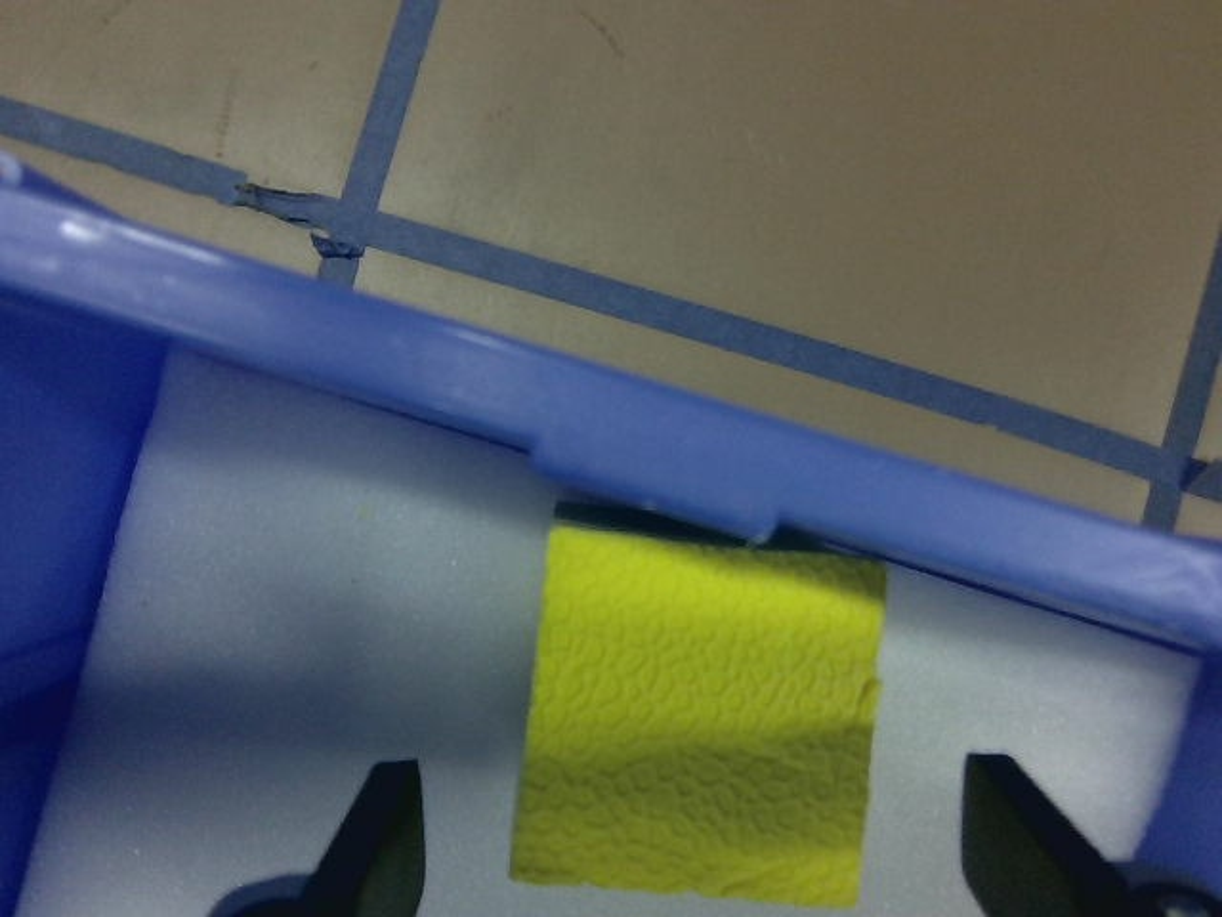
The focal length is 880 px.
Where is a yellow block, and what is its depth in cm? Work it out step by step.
Pixel: (701, 726)
Opposite edges: (532, 701), (868, 737)
Apparent size = √((868 − 532)² + (737 − 701)²) = 338 px
Real size ≈ 5.7 cm
Depth = focal length × real size / apparent size = 880 × 5.7 / 338 = 14.8 cm
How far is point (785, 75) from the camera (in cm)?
24.9
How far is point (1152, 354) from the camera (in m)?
0.256
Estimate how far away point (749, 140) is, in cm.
24.9
